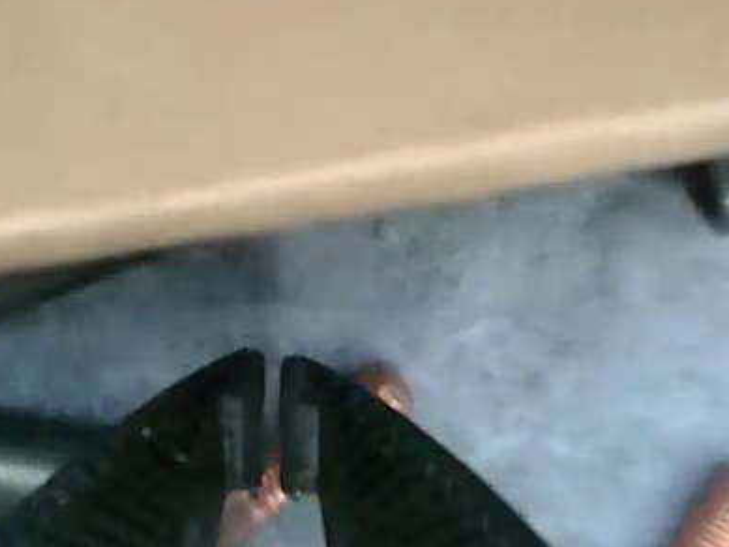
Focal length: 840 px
[request] Find the depth of the copper bolt at x=377, y=384.
[reply] 5.0 in.
[request] How far does the spot at x=240, y=480 lie from the point of view of this shot?
[reply] 4.4 in.
[request] From where this photo was taken, how far away is the spot at x=55, y=47?
[reply] 3.1 in.
[request] Find the distance between the spot at x=630, y=197 and the camera.
[reply] 4.6 in.
